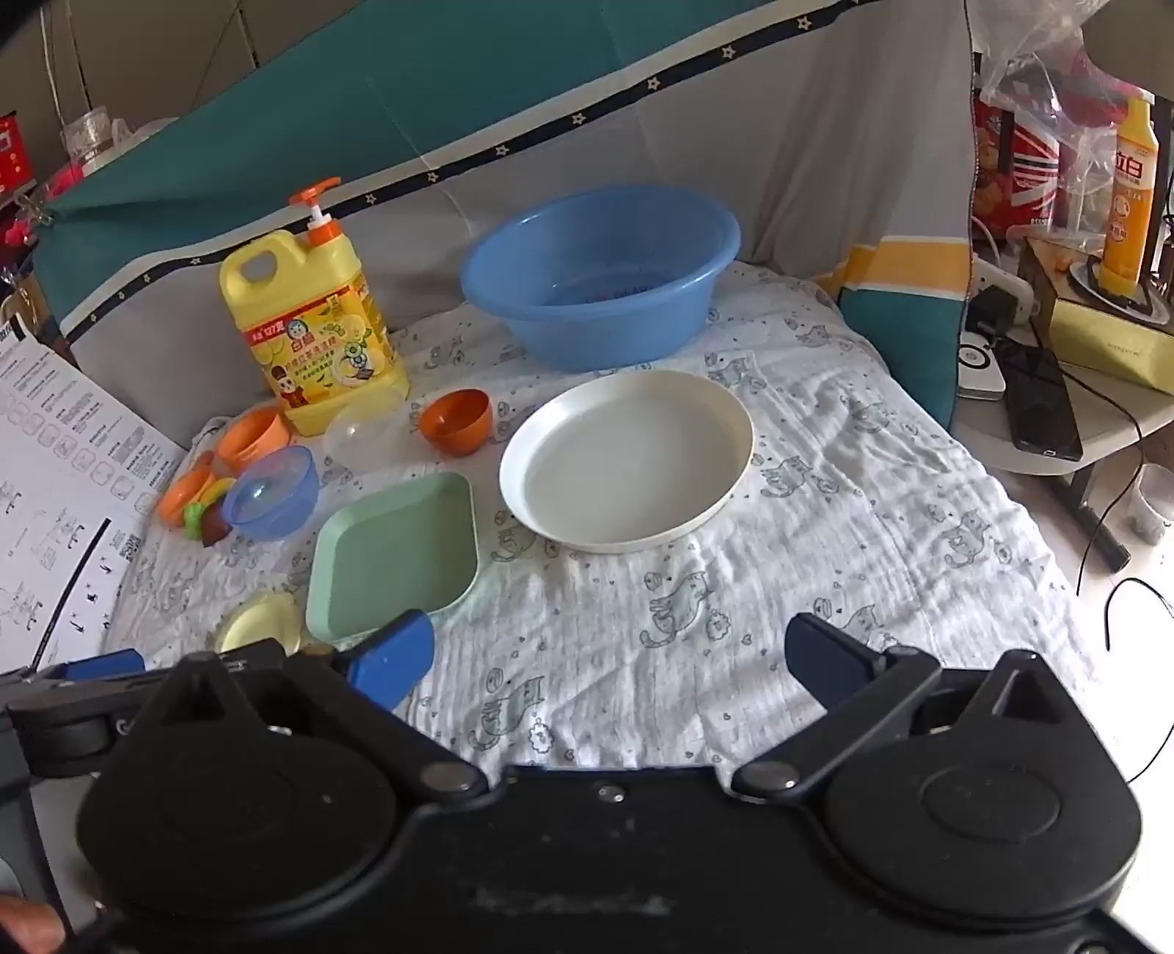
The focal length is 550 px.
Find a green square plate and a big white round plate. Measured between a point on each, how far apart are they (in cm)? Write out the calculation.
Green square plate: pixel (401, 548), depth ≈ 39.9 cm
Big white round plate: pixel (629, 459), depth ≈ 41.6 cm
Offset across the image ≈ 18.9 cm
Depth offset = 41.6 - 39.9 = 1.7 cm
Straight-line distance = sqrt(offset across the image^2 + depth offset^2) = sqrt(18.9^2 + 1.7^2) = 19.0 cm
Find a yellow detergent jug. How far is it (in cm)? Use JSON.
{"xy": [312, 323], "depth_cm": 46.8}
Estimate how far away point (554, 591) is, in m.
0.34
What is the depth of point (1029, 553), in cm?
27.8
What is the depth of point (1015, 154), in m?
0.49
